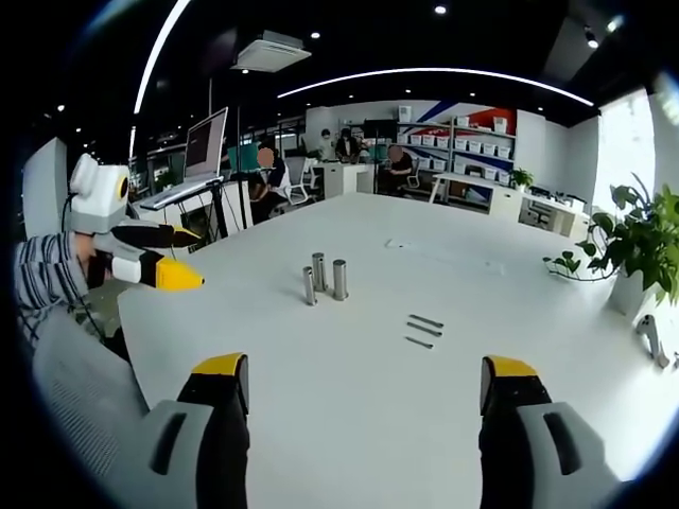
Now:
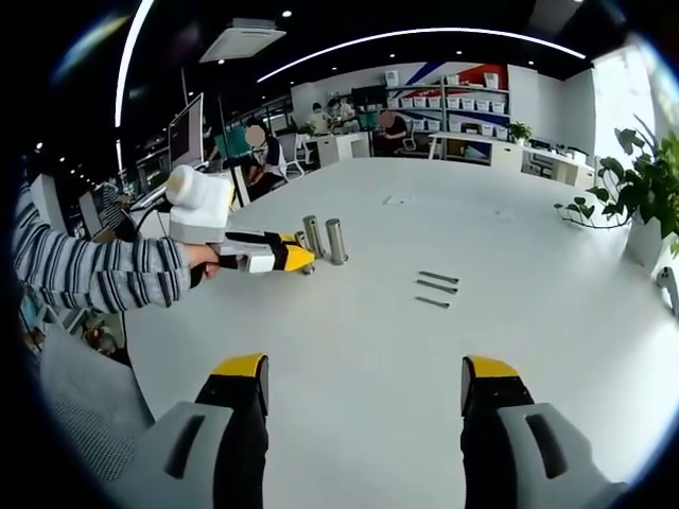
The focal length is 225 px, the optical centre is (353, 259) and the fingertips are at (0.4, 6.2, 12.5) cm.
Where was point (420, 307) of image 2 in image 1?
[408, 346]
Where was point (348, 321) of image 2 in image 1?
[345, 351]
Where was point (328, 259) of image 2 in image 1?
[330, 294]
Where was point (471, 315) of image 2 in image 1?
[453, 356]
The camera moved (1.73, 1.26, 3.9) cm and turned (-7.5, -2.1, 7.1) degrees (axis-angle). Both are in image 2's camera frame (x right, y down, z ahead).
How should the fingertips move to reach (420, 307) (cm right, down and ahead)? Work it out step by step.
In image 1: (408, 346)
Lens distortion: small
With the camera's turn undone = (408, 346) rotated by (7.5, 2.1, -7.1) degrees = (423, 307)
Parallax in x = 423 − 420 = 3 px, too small to triangulate
Estimated depth ≈ 23.7 cm
Right of the camera ≈ 7.4 cm
Down from the camera ≈ 5.3 cm
From the fingertips = (right, down, depth) − fingertips = (7.4, 5.3, 23.7) − (0.4, 6.2, 12.5) = (7.0, -0.9, 11.2) cm
Between the fingers? no
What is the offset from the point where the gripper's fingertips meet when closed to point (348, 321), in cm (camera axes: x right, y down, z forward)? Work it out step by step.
In image 1: (345, 351)
Lens distortion: small
With the camera's turn undone = (345, 351) rotated by (7.5, 2.1, -7.1) degrees = (363, 318)
Parallax in x = 363 − 348 = 15 px
Pixels from centre = 363 − 353 = 10 px
Depth = (focal length × move right − pixels from centre × move ahead) ÷ parallax = (225 × 1.73 − 10 × 3.9) ÷ 15 = (389.25 − 39) ÷ 15 = 350.25 ÷ 15 = 23.4 cm
Right of the camera ≈ -0.5 cm
Down from the camera ≈ 6.7 cm
From the fingertips = (right, down, depth) − fingertips = (-0.5, 6.7, 23.4) − (0.4, 6.2, 12.5) = (-0.9, 0.5, 10.9) cm
Between the fingers? no
